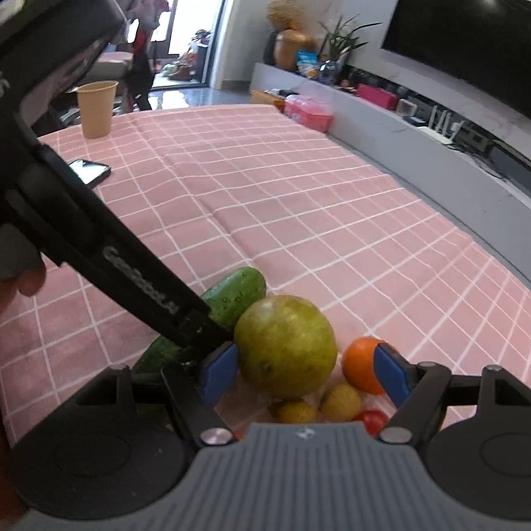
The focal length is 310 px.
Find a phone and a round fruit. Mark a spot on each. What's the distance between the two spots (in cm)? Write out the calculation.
Phone: pixel (92, 174), depth ≈ 28.7 cm
Round fruit: pixel (285, 342), depth ≈ 15.1 cm
Offset across the image ≈ 29.3 cm
Depth offset = 28.7 − 15.1 = 13.6 cm
Distance = √(offset across the image² + depth offset²) = √(29.3² + 13.6²) = 32.3 cm
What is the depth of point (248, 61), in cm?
224.8
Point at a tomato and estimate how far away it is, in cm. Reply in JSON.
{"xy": [373, 419], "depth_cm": 17.0}
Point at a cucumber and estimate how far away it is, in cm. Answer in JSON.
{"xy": [240, 288], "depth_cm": 19.5}
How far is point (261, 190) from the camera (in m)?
0.360
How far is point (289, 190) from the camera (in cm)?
37.6
